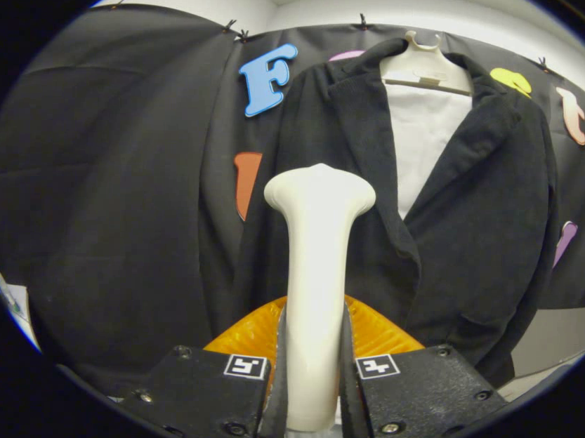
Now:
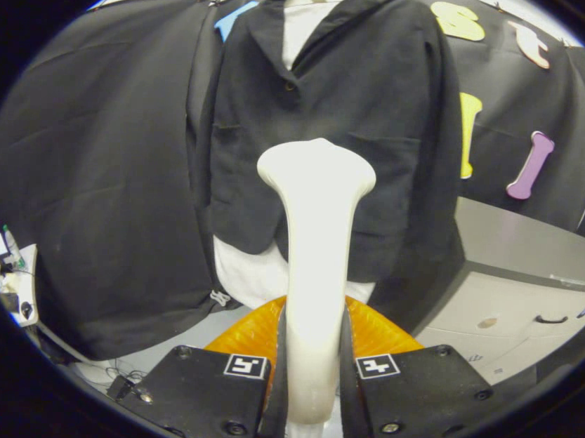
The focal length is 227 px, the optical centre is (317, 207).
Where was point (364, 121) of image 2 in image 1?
[493, 297]
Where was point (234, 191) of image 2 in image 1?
hidden
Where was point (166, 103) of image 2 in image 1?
[177, 166]
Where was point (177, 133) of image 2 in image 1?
[189, 205]
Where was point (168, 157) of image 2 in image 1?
[177, 234]
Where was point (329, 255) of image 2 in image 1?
moved
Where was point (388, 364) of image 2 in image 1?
on the gripper
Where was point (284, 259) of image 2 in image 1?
hidden
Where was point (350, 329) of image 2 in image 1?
on the gripper
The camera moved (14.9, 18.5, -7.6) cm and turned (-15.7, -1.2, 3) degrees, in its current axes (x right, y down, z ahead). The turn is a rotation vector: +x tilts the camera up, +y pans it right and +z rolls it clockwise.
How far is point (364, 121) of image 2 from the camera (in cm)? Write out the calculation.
Match in image 1: (493, 297)
Lens distortion: too large to triangulate
Estimated depth ≈ 27.3 cm
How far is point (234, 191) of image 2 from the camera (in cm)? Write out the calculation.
Match in image 1: hidden, so can't triangulate
Estimated depth ≈ 36.6 cm
